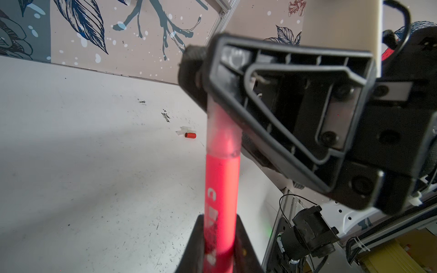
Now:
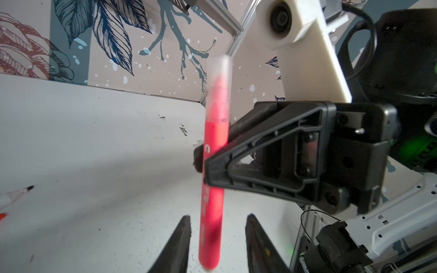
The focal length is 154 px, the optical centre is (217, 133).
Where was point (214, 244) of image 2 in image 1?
moved
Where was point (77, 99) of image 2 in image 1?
[38, 79]
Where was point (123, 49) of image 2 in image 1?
[92, 21]
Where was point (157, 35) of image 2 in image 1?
[133, 7]
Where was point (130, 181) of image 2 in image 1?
[104, 172]
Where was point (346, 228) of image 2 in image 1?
[321, 212]
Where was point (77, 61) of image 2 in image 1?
[34, 33]
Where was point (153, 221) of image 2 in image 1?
[130, 212]
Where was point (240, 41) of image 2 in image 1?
[227, 20]
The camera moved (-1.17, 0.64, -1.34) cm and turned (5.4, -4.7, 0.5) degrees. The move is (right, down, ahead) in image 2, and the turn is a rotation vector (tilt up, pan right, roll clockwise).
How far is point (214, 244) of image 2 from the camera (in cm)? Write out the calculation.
Match in image 1: it moved, so can't triangulate
Depth ≈ 10.2 cm
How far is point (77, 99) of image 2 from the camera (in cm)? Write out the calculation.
Match in image 1: (38, 79)
Lens distortion: small
Without the rotation = (38, 79) rotated by (-5.4, 4.7, -0.5) degrees = (69, 100)
Disparity in x = 69 − 77 = -8 px, too small to triangulate
Depth ≈ 41.7 cm
